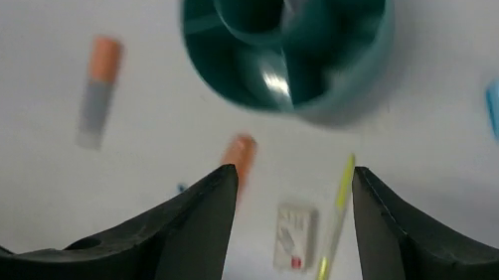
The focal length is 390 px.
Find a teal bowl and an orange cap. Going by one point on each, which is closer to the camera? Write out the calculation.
Teal bowl: at (249, 71), depth: about 34.8 cm
Orange cap: at (105, 49), depth: about 42.8 cm
Depths: 34.8 < 42.8
Closer: teal bowl
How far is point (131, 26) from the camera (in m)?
0.420
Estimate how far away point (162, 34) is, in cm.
40.7
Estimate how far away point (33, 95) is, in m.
0.459
